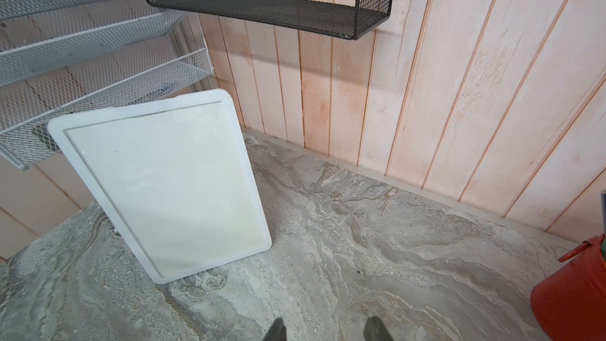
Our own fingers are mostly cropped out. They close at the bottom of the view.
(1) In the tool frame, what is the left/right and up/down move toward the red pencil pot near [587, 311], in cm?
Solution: Shift 27.7 cm right and 13.2 cm down.
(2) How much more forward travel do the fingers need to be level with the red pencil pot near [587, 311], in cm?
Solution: 11.8 cm ahead.
